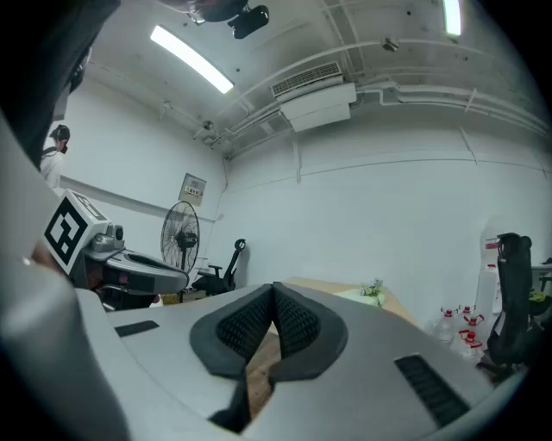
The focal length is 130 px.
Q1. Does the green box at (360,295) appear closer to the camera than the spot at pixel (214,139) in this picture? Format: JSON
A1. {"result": true}

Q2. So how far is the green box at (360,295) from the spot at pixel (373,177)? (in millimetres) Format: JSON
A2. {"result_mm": 1235}

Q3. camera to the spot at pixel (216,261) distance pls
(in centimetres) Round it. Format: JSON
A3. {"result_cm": 229}

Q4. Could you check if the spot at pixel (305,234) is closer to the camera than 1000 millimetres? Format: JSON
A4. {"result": false}

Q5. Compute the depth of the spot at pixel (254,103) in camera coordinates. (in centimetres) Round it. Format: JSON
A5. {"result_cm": 169}

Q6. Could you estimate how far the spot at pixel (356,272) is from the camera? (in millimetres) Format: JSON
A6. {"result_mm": 1124}

